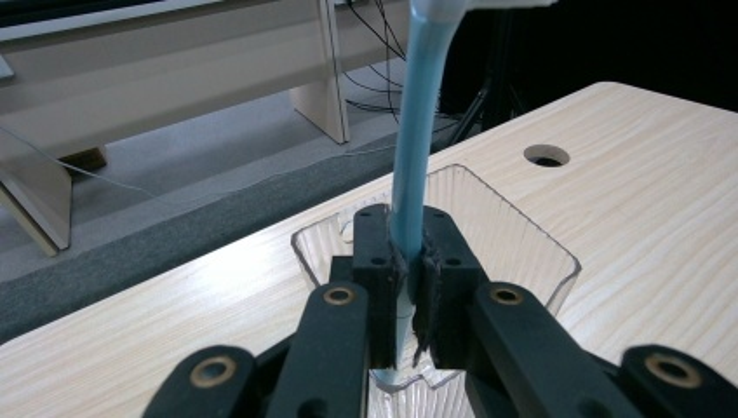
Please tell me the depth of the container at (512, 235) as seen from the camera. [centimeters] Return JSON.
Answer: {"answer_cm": 20.0}
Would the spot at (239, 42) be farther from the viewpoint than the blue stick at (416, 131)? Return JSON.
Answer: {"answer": true}
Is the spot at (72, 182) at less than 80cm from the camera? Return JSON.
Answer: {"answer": false}
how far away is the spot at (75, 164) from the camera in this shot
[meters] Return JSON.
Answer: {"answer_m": 1.759}
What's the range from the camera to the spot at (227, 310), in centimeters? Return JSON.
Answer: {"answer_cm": 29.5}
